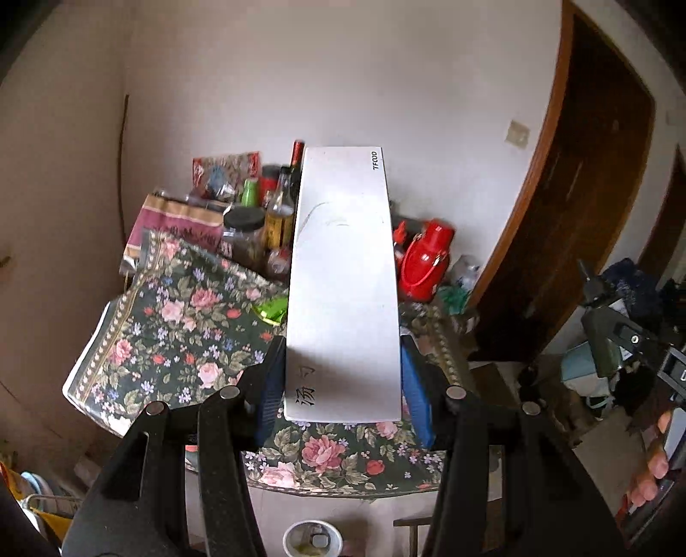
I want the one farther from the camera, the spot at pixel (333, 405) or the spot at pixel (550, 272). spot at pixel (550, 272)
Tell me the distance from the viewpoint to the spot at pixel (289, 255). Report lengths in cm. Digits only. 60.5
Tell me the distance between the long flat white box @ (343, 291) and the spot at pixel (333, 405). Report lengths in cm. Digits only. 5.0
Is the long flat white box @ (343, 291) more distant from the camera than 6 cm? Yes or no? Yes.
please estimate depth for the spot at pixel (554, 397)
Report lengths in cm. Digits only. 107.6
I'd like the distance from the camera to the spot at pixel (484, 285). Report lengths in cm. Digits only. 103.6
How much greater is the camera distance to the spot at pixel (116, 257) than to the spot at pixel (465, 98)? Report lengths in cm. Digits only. 17.5
